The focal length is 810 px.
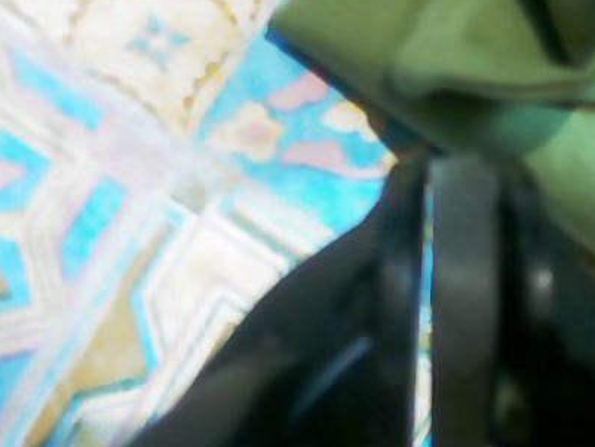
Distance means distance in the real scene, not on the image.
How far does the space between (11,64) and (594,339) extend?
5.59 inches

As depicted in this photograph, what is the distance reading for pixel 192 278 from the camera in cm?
18.3

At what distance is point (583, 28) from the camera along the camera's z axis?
0.17 metres

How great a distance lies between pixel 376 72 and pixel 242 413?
121 mm

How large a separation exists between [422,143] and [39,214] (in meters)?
0.08

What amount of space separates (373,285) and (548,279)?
0.066ft

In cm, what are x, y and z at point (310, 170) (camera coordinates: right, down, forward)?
(0.4, -1.2, 18.8)

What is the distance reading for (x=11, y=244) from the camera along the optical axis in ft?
0.59

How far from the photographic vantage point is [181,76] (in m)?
0.19

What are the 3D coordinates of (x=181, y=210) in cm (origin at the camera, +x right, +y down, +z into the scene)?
(-2.4, -0.3, 18.4)

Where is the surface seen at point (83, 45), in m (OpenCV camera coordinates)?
(-0.043, -0.037, 0.185)

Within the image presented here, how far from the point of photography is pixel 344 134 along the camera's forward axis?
7.47 inches

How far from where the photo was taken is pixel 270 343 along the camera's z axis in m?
0.09

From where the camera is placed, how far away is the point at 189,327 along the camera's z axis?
18.1 centimetres

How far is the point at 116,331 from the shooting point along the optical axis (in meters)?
0.18

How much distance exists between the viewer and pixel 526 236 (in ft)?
0.31

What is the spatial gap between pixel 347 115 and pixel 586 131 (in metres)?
0.06
